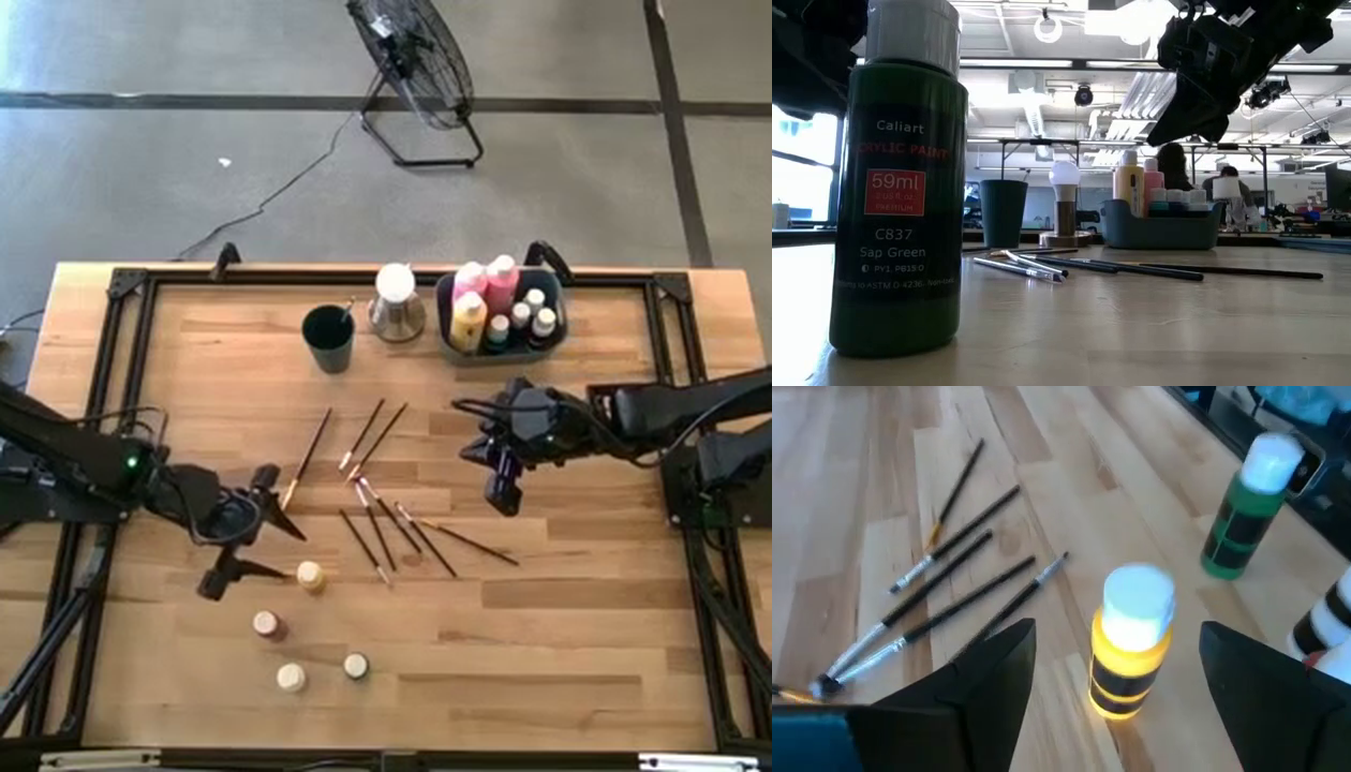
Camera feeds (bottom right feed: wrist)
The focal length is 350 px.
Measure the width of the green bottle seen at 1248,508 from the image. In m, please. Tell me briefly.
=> Around 0.032 m, I'd say.
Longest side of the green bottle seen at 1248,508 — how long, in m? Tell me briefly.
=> 0.101 m end to end.
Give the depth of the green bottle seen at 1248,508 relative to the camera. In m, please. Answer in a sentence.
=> It's 0.208 m away.
